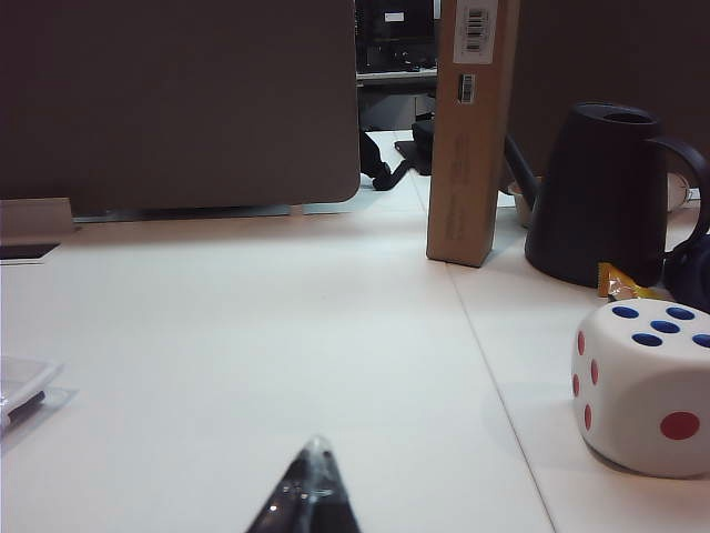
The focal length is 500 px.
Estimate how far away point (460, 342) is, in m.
0.456
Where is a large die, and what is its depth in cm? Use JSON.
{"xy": [643, 383], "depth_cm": 28.8}
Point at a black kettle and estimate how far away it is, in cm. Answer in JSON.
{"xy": [605, 194], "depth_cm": 52.0}
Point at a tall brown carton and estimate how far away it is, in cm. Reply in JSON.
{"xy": [472, 133], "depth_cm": 54.4}
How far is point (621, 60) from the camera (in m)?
0.671
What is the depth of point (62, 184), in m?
0.743
